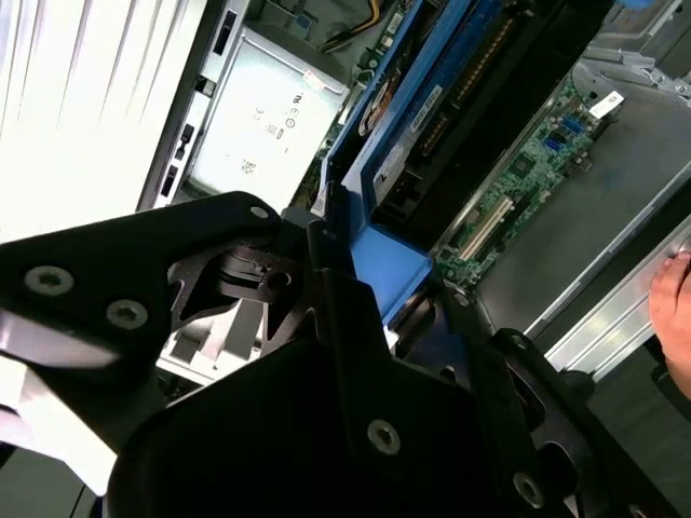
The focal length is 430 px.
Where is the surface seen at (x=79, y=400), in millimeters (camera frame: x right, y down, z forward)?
(-40, 22, 63)

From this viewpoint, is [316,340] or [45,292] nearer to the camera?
[45,292]

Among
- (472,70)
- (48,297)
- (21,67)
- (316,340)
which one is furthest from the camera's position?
(21,67)

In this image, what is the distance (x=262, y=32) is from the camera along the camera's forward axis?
0.920 ft

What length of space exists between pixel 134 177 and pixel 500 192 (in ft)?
1.183

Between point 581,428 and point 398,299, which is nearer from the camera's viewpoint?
point 581,428

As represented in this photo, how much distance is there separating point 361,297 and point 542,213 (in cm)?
43.3

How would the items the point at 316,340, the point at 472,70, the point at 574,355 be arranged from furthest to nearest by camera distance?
the point at 574,355
the point at 472,70
the point at 316,340

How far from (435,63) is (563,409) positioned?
0.346ft

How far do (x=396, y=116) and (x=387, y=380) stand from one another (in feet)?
0.326

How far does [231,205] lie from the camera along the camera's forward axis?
4.19 inches

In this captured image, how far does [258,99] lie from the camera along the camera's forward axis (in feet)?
0.960

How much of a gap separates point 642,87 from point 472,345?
1.217 ft

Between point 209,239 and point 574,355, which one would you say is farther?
point 574,355

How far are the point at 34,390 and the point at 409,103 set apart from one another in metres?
0.126

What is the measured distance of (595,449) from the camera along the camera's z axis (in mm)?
92

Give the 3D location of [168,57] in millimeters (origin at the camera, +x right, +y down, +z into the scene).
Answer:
(-111, -127, 269)

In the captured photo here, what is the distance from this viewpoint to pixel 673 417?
69.43 inches

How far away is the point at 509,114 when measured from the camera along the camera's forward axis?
11.8 cm

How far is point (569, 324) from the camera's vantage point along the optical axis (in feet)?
1.181

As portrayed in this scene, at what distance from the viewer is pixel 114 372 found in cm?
6.5

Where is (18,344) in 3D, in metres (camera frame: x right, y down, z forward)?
(-0.048, 0.013, 0.063)

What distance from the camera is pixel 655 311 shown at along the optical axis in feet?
1.742
